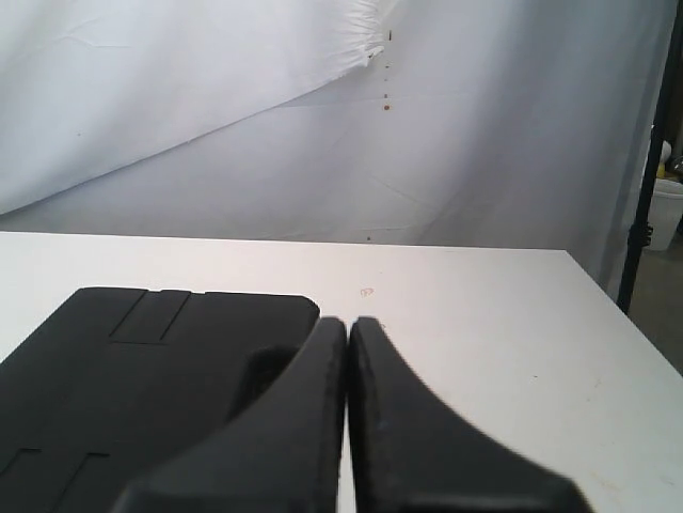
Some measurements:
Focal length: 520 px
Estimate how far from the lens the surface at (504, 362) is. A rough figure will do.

48 cm from the camera.

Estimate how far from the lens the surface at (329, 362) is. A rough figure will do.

9 cm from the camera.

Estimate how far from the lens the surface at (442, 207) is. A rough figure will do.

100 cm from the camera.

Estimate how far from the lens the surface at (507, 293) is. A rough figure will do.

60 cm from the camera.

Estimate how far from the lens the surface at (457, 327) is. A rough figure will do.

54 cm from the camera.

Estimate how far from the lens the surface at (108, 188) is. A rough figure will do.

97 cm from the camera.

